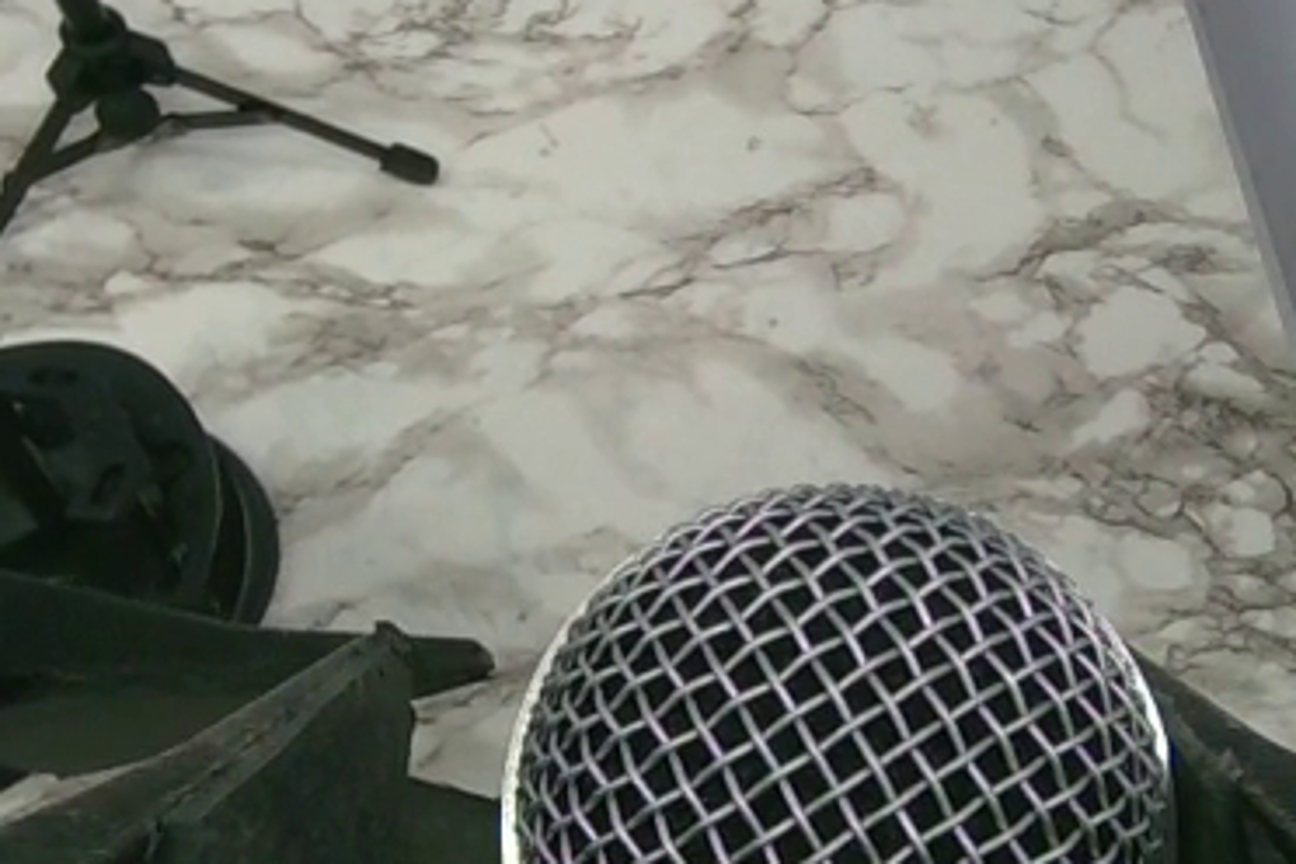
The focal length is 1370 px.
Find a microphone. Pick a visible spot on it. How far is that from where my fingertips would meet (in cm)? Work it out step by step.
Where the fingertips would meet: at (733, 666), depth ≈ 14.9 cm
Microphone: at (837, 792), depth ≈ 10.3 cm
Forward = object depth - fingertip depth = 10.3 - 14.9 = -4.6 cm
Right of the fingertips ≈ 1.0 cm
Down from the fingertips ≈ 0.4 cm
Total distance = √(forward² + right² + down²) = √((-4.6)² + 1.0² + 0.4²) = 4.7 cm
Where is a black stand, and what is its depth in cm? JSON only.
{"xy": [109, 67], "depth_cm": 48.5}
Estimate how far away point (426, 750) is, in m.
0.490
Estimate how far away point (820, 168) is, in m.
0.594
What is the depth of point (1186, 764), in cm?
10.7
